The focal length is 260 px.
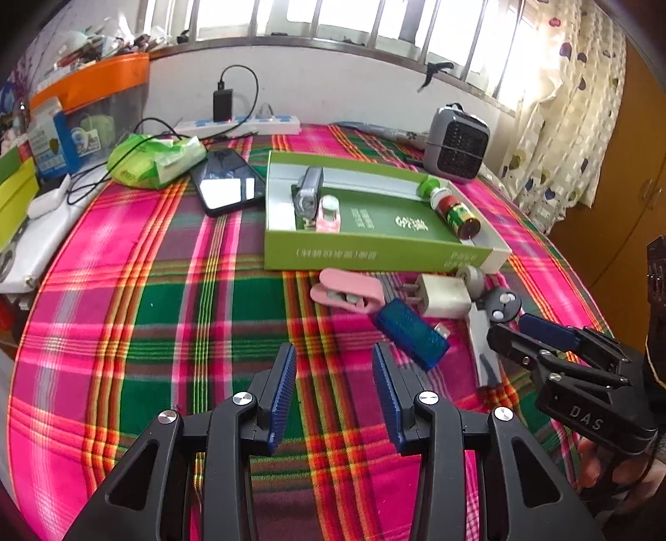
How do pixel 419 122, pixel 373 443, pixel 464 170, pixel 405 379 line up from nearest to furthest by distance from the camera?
pixel 405 379 → pixel 373 443 → pixel 464 170 → pixel 419 122

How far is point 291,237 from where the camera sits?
159 millimetres

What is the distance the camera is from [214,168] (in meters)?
0.271

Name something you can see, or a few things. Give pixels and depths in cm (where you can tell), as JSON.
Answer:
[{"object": "curtain", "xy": [562, 125]}, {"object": "phone", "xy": [227, 185], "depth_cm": 24.8}, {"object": "blue USB stick", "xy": [412, 333], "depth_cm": 15.7}, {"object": "black case", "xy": [309, 194], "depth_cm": 20.7}, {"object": "grey cutter", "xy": [481, 346], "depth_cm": 16.2}, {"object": "white charger", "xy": [441, 296], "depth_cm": 17.5}]

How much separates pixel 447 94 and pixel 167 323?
749mm

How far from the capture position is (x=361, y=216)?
24.7cm

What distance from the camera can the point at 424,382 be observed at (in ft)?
0.483

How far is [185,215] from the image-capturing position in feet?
0.718

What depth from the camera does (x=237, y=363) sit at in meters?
0.138

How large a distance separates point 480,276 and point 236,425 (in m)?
0.205

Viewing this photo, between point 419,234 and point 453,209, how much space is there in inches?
2.54

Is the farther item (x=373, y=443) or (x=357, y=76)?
(x=357, y=76)

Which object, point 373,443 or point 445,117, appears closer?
point 373,443

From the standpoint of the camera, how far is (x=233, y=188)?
0.246 m

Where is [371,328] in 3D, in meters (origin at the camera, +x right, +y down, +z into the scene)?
(0.026, 0.030, 0.170)

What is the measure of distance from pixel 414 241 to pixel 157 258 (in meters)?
0.206

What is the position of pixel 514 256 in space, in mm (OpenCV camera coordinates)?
(239, -34, 274)

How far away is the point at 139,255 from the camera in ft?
0.575
